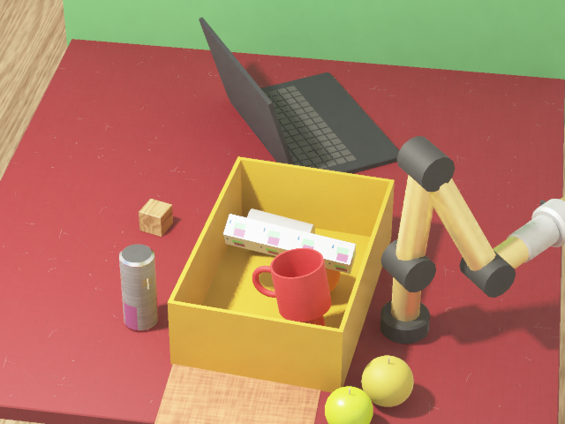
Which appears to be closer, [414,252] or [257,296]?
[414,252]

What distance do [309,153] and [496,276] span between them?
0.575 meters

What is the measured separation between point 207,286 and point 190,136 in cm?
44.2

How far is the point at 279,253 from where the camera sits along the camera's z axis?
7.939 feet

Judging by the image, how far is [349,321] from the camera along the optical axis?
2286mm

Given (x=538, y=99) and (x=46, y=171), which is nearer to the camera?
(x=46, y=171)

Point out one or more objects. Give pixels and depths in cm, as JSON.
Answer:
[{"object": "cube", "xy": [155, 217], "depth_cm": 258.9}, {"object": "mug", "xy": [297, 284], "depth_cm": 230.1}]

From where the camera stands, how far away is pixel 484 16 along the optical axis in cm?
294.6

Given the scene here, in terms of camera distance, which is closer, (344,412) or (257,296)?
(344,412)

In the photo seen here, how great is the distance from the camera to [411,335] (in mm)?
2385

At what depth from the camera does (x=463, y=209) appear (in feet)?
7.462

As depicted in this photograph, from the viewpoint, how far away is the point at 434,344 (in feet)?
7.869

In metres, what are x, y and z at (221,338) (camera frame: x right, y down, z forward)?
(-0.089, 0.185, 2.306)

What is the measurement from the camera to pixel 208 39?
110.73 inches

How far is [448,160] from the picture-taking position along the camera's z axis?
7.303 ft

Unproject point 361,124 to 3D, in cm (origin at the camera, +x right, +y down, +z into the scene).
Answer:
(14.3, -15.7, 285.3)

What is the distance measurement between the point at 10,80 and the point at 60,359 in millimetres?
2312

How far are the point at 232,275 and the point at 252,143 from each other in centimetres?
37.5
